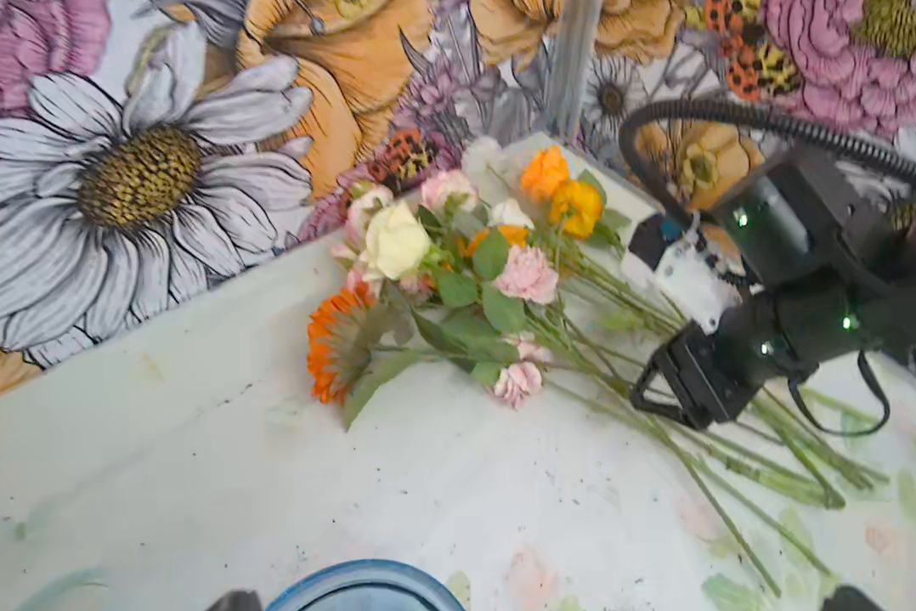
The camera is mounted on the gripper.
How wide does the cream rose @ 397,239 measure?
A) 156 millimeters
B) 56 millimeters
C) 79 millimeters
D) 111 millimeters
B)
